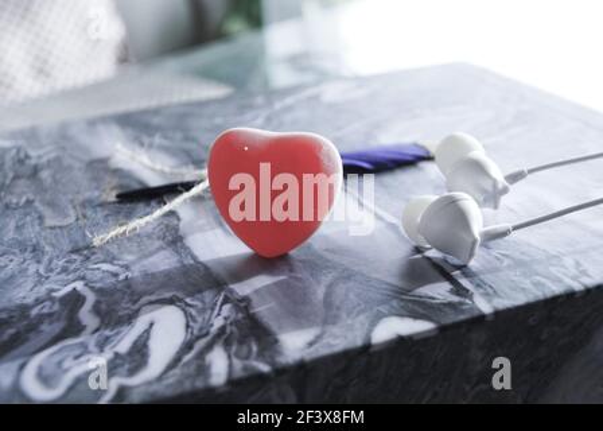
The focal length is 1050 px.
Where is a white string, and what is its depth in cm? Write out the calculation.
Location: (150, 217)
Opposite edges: (93, 245), (207, 185)
Apparent span = sqrt((207 - 93)^2 + (245 - 185)^2) = 129 px
True span: about 3.1 cm
Distance from the camera = focal length * true span / apparent span = 1050 * 3.1 / 129 = 25.2 cm
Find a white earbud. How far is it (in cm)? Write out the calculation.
Location: (448, 225)
Opposite edges: (403, 214), (508, 235)
Apparent span = sqrt((508 - 403)^2 + (235 - 214)^2) = 107 px
True span: about 2.3 cm
Distance from the camera = focal length * true span / apparent span = 1050 * 2.3 / 107 = 22.6 cm
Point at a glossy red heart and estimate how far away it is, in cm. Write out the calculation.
Location: (273, 186)
Opposite edges: (207, 169), (333, 201)
Apparent span = sqrt((333 - 207)^2 + (201 - 169)^2) = 130 px
True span: about 2.9 cm
Distance from the camera = focal length * true span / apparent span = 1050 * 2.9 / 130 = 23.4 cm
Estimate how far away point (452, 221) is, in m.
0.229
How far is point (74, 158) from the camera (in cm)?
30.5
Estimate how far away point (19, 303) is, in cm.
22.9
